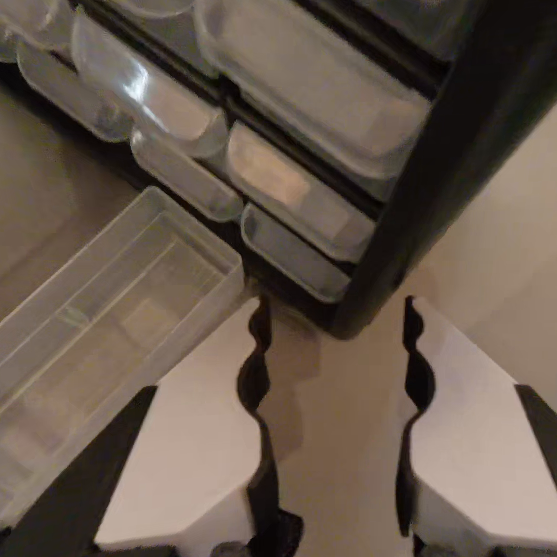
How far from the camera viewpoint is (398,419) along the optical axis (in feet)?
0.659

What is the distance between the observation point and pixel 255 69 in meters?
0.096

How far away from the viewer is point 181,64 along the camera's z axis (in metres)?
0.134

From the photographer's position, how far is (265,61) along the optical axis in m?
0.094

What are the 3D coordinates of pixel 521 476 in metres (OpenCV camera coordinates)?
(0.043, 0.035, 0.061)

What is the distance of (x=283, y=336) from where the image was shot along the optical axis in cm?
21.9

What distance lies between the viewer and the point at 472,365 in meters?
0.090

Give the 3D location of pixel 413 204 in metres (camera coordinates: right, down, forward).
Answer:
(0.031, -0.015, 0.089)

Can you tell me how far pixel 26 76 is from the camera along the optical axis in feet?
0.692

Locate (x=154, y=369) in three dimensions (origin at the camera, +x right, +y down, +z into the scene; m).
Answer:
(-0.058, 0.048, 0.206)

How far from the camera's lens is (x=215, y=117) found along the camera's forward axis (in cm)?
13.7

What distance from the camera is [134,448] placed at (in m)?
0.076

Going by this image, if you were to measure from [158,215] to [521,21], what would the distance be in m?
0.199
